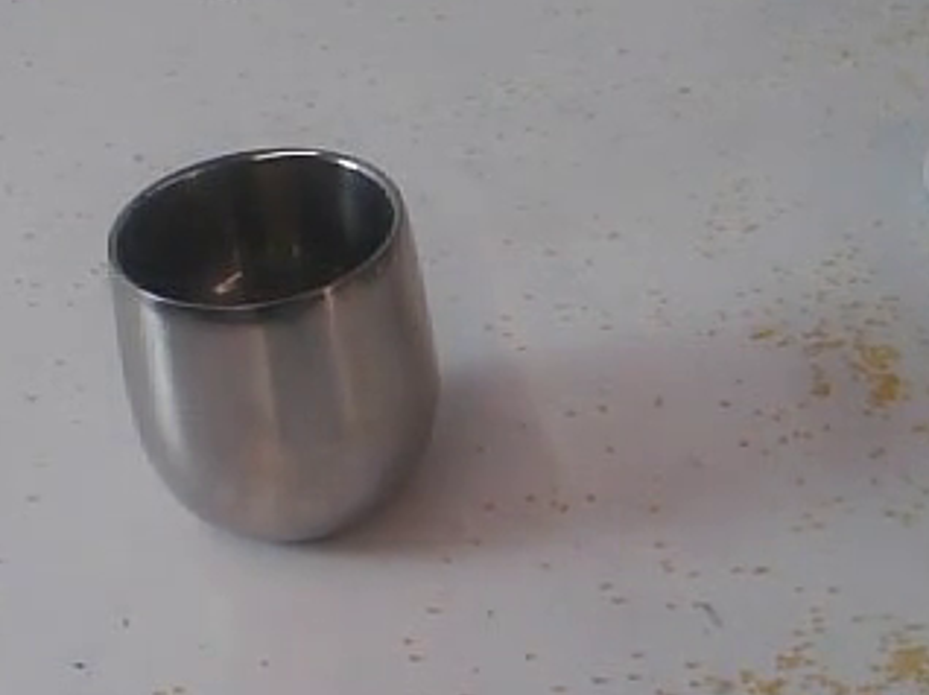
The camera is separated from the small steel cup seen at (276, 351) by 0.31 m.
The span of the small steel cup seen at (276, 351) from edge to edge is 0.07 m.
